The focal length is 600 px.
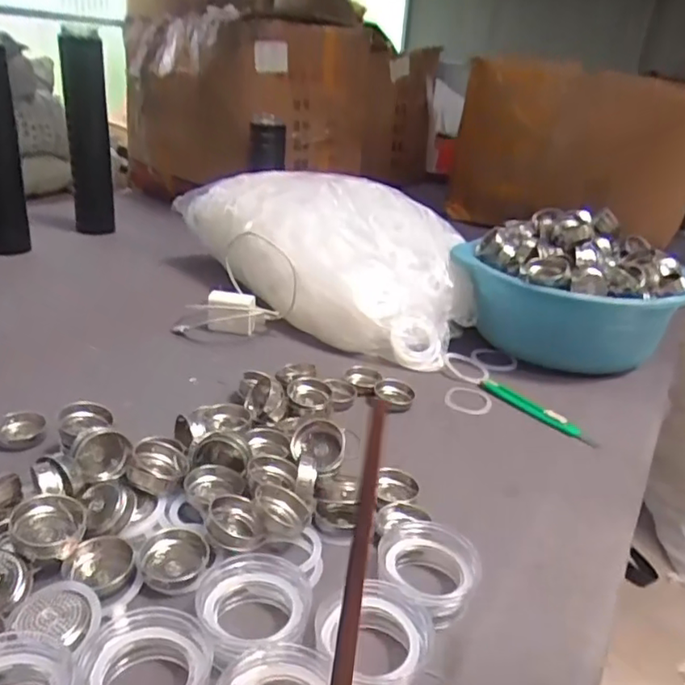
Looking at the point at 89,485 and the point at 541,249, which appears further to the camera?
the point at 541,249

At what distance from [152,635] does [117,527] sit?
0.365 ft

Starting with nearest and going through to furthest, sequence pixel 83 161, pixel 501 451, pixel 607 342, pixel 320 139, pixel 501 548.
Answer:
pixel 501 548 < pixel 501 451 < pixel 607 342 < pixel 83 161 < pixel 320 139

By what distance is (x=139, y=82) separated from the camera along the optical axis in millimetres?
1331

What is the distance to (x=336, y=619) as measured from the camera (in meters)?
0.36

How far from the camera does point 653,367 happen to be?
0.75 meters

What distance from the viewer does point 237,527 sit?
44.2 cm

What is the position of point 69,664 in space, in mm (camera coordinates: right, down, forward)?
(-147, 173, 324)

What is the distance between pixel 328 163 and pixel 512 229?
2.575ft

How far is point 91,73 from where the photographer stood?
994 millimetres

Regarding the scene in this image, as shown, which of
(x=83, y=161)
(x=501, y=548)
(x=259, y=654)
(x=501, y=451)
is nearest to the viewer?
(x=259, y=654)

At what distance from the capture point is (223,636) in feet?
1.13

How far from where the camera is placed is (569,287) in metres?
0.68

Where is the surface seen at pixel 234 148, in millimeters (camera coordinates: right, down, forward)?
(-231, -415, 1290)

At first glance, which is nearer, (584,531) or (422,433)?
(584,531)

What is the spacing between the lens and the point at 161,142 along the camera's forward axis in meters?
1.26

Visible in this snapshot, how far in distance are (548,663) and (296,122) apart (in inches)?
43.71

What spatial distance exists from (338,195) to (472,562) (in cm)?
56.4

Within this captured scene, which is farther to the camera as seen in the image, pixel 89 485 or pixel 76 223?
pixel 76 223

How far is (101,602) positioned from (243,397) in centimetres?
26.6

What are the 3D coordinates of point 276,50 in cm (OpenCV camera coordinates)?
(-12.6, -56.1, 115.9)

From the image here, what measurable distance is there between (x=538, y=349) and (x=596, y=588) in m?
0.36

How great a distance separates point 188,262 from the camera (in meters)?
0.99
